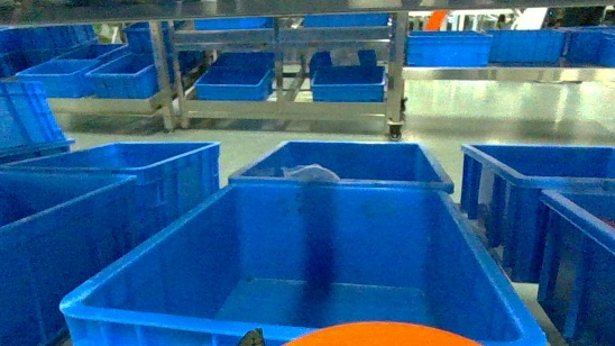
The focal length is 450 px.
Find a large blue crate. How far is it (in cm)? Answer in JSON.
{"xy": [403, 165], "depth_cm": 107.5}
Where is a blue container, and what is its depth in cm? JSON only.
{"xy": [16, 238], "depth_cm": 49.6}
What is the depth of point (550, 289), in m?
0.629
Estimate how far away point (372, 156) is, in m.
1.079
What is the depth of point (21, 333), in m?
0.515
